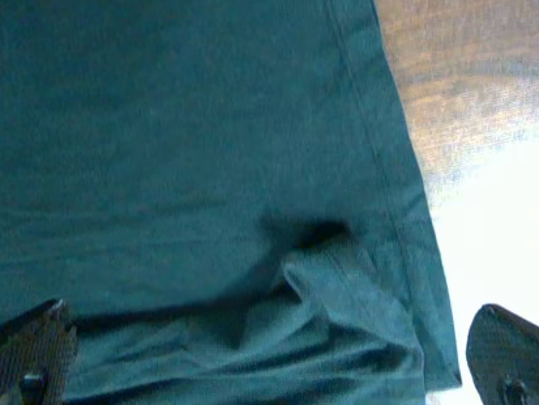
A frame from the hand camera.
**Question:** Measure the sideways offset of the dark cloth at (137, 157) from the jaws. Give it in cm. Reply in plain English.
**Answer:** Should be 9.2 cm to the left.

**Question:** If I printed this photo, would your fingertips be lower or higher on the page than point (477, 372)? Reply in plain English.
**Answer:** The fingertips are higher in the photo.

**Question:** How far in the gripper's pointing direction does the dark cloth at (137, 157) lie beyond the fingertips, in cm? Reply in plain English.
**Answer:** 19.1 cm forward.

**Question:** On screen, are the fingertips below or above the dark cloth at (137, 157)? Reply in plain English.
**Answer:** In the image, the fingertips are below the dark cloth at (137, 157).

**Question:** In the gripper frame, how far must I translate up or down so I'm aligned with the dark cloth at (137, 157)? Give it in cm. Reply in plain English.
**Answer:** Move 4.1 cm down.

